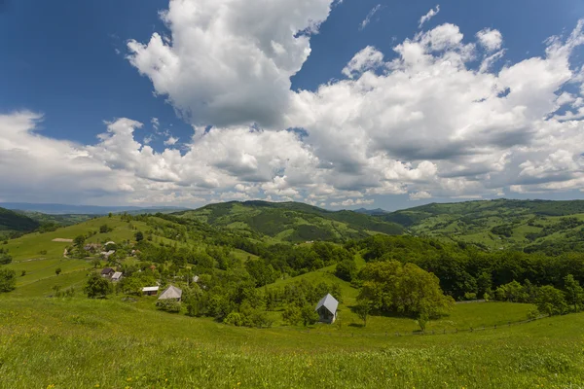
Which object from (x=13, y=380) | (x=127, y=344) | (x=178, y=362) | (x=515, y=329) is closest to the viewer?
(x=13, y=380)

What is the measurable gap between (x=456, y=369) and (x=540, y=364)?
12.3 feet

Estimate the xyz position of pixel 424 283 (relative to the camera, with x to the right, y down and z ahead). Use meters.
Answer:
(34.01, 22.80, 64.38)

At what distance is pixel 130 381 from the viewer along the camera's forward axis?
8.40m

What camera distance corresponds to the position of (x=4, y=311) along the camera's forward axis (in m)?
22.8

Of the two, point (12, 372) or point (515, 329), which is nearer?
point (12, 372)

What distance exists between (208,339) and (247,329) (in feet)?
48.2

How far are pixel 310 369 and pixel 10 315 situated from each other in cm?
2739

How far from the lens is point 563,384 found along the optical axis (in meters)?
8.86

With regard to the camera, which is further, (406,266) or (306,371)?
(406,266)

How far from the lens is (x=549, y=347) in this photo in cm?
1595

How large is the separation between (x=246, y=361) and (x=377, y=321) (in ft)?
197

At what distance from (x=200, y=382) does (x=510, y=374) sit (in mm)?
12706

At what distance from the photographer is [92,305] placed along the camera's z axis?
32.1 metres

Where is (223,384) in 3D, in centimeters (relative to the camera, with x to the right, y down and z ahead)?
(-234, 649, 858)

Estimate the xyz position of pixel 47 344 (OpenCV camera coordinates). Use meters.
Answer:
(-11.89, 7.30, 12.21)

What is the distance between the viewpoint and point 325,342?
36031mm

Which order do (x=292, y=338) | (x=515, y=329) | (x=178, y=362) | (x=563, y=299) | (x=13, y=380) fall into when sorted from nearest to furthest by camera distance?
(x=13, y=380), (x=178, y=362), (x=292, y=338), (x=515, y=329), (x=563, y=299)

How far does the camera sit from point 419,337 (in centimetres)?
4403

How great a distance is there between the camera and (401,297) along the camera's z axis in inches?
2645

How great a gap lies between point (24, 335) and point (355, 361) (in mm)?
17096

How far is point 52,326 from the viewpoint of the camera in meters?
19.5

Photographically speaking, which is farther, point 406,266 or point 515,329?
point 406,266
